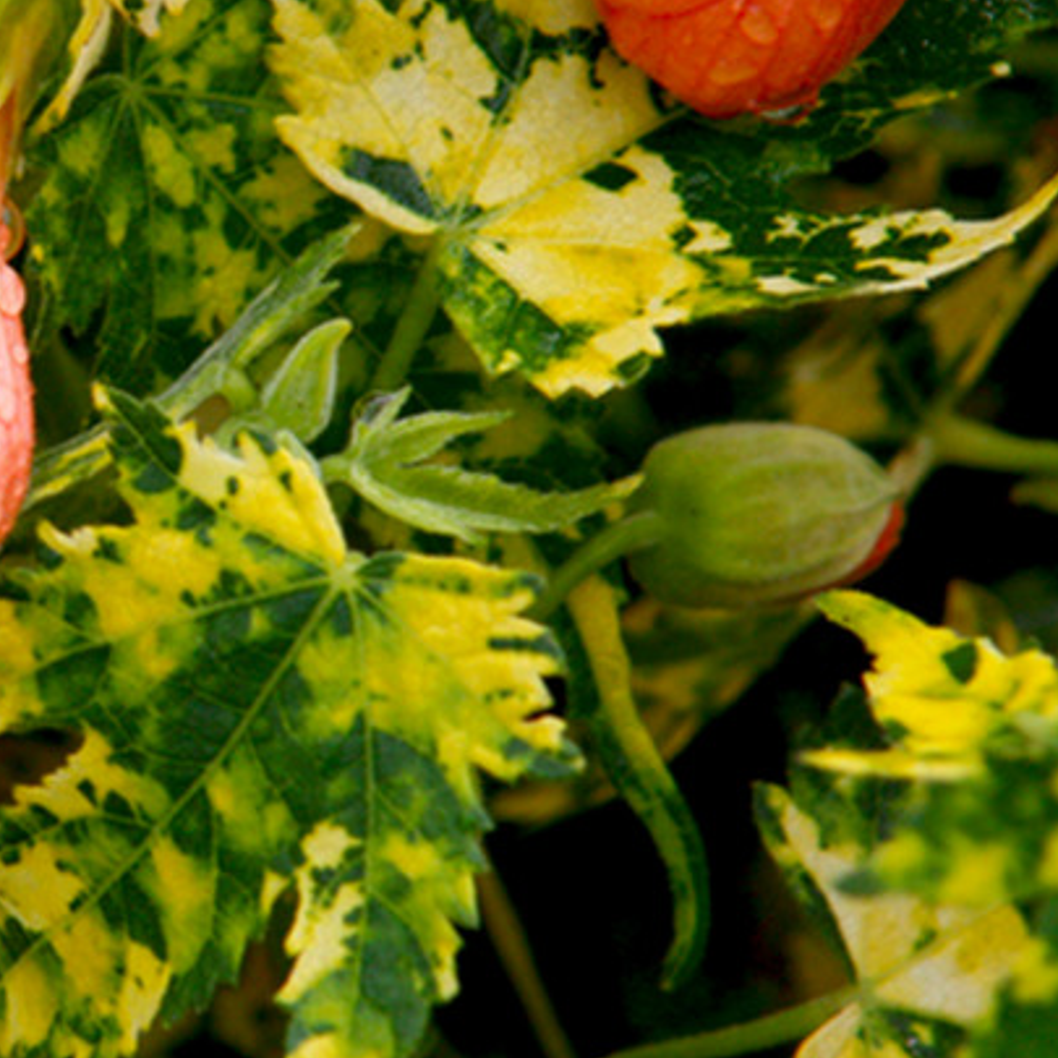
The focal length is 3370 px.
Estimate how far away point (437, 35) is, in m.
0.28
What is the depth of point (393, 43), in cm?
28.5
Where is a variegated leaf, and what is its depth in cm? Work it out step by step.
Position in the image: (241, 769)
Edge pixels: (126, 1051), (299, 450)
Apparent size = √((299 - 126)² + (1051 - 450)²) = 625 px
True size ≈ 4.9 cm
Depth = focal length × true size / apparent size = 3370 × 4.9 / 625 = 26.4 cm
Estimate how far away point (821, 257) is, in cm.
27.4
